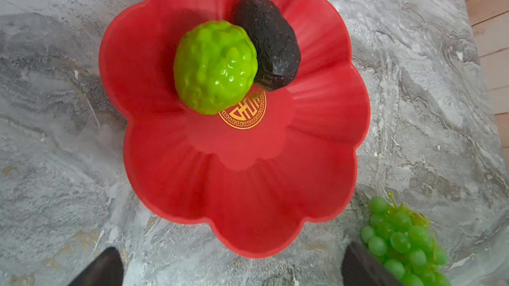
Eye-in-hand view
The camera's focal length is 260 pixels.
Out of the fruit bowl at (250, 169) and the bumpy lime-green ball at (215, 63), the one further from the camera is the fruit bowl.
